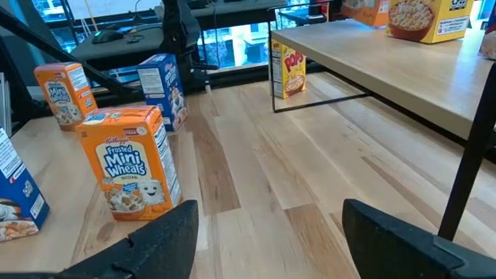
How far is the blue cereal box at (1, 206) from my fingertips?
333 millimetres
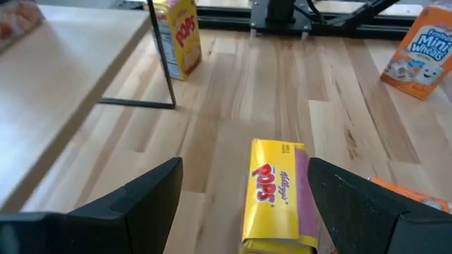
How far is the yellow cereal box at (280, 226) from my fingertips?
39 millimetres
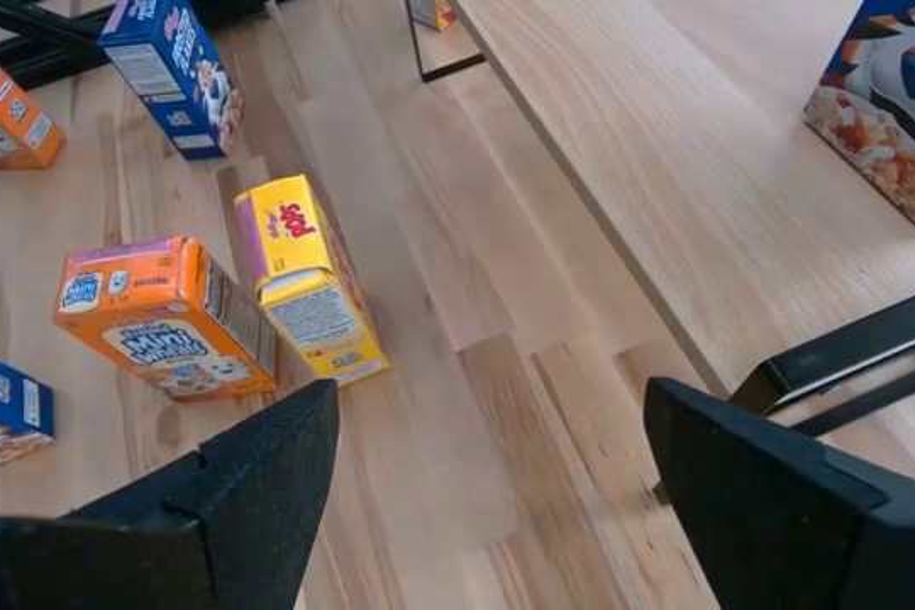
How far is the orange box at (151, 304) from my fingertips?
229 millimetres
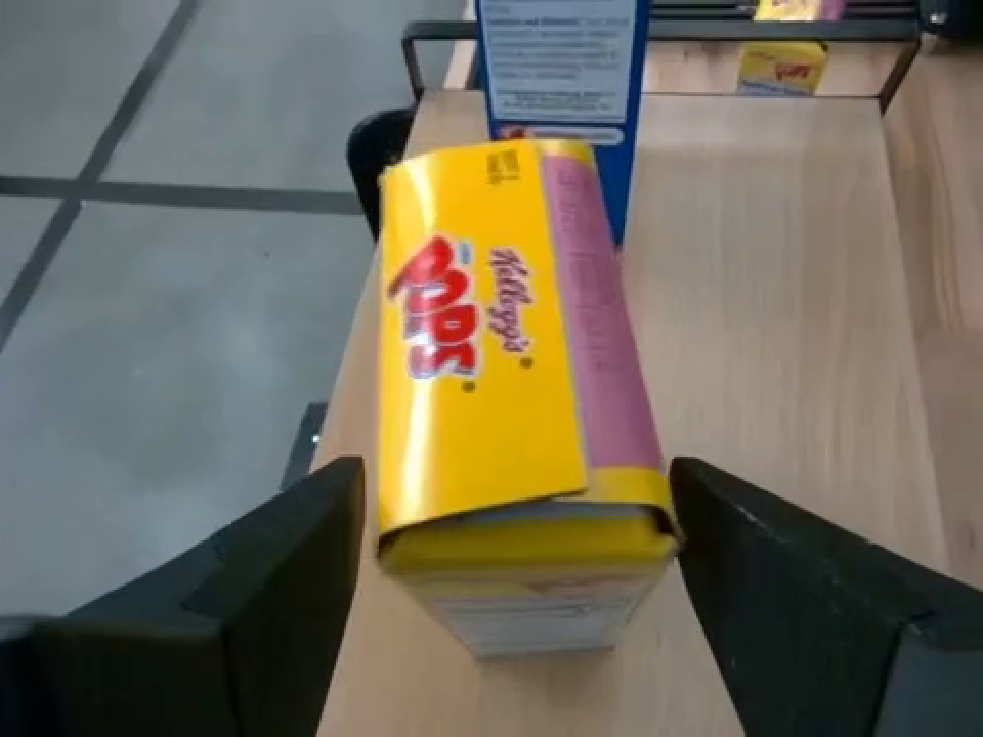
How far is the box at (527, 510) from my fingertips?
26 millimetres
